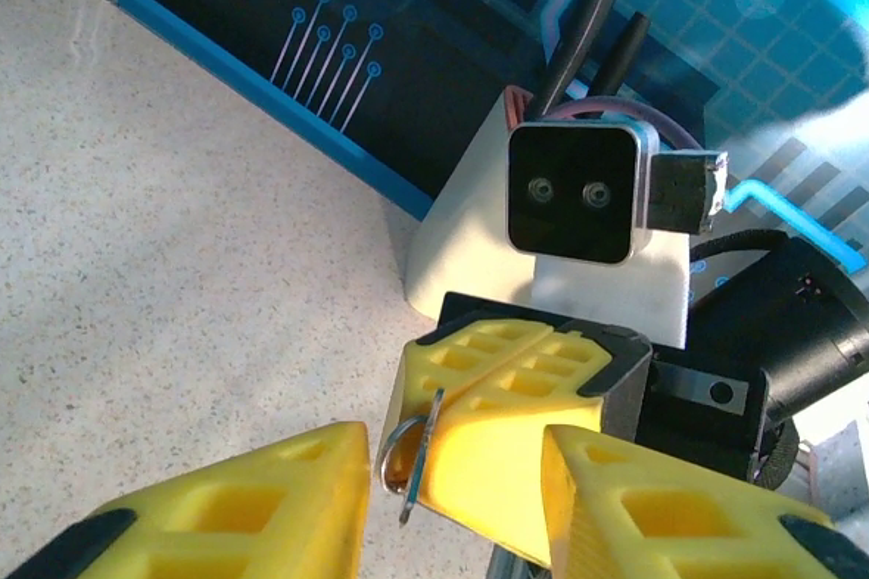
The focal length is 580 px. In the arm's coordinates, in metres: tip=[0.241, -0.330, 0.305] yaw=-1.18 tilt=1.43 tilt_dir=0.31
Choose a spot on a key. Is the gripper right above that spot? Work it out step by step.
Key: at (420, 461)
Going straight down, the gripper lands at: (420, 487)
Offset right in the picture ≈ -0.002 m
Offset up in the picture ≈ 0.004 m
Picture right, in the arm's axes = (cos(yaw), sin(yaw)) = (cos(-1.18), sin(-1.18)) = (0.381, -0.925)
Picture up, in the arm's axes = (-sin(yaw), cos(yaw)) = (0.925, 0.381)
Move = offset right × picture right + offset up × picture up = -0.002 × (0.381, -0.925) + 0.004 × (0.925, 0.381) = (0.003, 0.003) m
New position = tip + move = (0.241, -0.330) + (0.003, 0.003) = (0.244, -0.327) m
Length of the move = √(0.003² + 0.003²) = 0.004 m
Lined up (within 0.02 m)? 0.004 < 0.02, so yes
